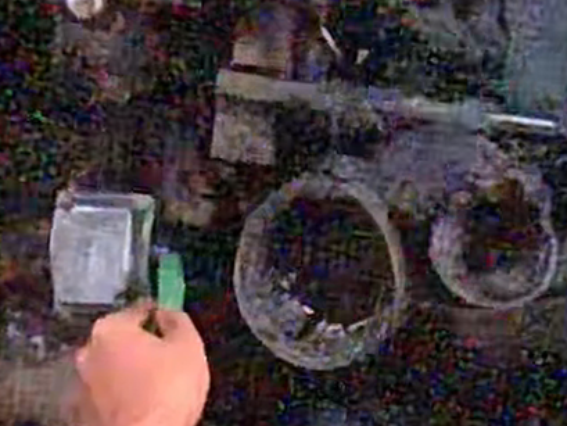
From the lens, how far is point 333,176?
72.5cm

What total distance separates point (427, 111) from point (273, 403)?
0.222 meters

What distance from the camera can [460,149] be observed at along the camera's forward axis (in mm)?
708

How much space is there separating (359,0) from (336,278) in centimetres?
18.5

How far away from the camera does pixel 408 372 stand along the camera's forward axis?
0.723 m

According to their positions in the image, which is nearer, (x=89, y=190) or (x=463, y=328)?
(x=463, y=328)

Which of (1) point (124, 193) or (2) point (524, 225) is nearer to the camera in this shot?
(2) point (524, 225)

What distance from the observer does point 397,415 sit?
0.723 meters

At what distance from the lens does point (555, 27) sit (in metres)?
0.674

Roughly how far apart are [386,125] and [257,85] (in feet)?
0.293

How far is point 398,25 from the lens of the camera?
69.2cm

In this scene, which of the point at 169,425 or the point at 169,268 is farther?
the point at 169,268

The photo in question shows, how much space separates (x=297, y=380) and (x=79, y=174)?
0.217m

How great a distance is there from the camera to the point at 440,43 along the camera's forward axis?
692 mm

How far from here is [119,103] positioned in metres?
0.766

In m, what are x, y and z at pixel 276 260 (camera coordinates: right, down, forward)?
(-0.005, 0.032, 0.743)

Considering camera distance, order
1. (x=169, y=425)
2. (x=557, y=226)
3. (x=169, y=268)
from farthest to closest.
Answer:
(x=169, y=268)
(x=557, y=226)
(x=169, y=425)

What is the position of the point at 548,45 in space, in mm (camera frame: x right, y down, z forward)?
(169, -108, 679)

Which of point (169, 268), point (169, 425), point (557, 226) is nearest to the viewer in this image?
point (169, 425)

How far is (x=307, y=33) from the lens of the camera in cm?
70.2

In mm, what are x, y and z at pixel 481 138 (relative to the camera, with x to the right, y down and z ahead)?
(130, -50, 704)

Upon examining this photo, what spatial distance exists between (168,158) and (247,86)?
0.281ft

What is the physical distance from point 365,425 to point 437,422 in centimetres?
4.9
